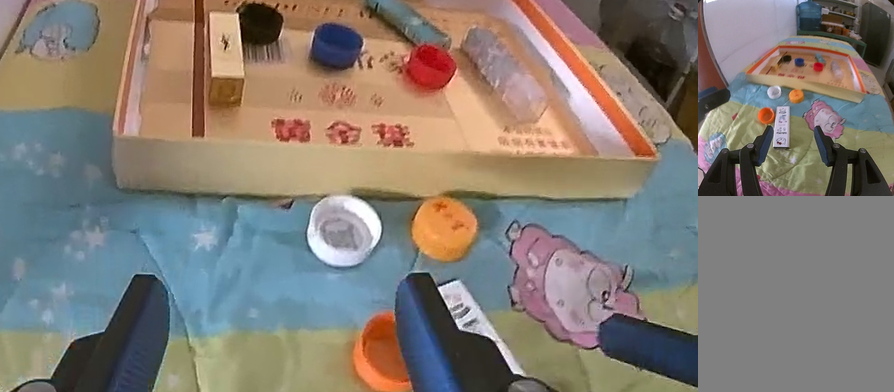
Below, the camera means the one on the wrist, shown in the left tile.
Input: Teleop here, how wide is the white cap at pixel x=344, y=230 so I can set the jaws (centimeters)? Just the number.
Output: 3.2
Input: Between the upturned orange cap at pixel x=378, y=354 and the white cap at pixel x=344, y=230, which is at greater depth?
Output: white cap
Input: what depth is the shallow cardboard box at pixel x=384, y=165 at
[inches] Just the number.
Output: 9.5
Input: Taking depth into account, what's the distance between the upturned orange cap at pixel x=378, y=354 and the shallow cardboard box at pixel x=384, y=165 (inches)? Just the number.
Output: 3.3
